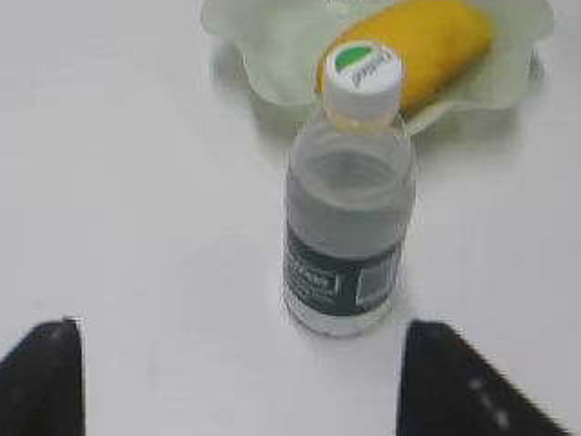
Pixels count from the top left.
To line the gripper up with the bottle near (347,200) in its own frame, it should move 0.050 metres right and 0.080 metres down.
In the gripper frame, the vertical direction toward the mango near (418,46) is down.
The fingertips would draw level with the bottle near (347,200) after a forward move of 0.245 metres.
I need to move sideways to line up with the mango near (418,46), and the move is 0.113 metres right.
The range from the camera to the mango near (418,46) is 0.532 metres.
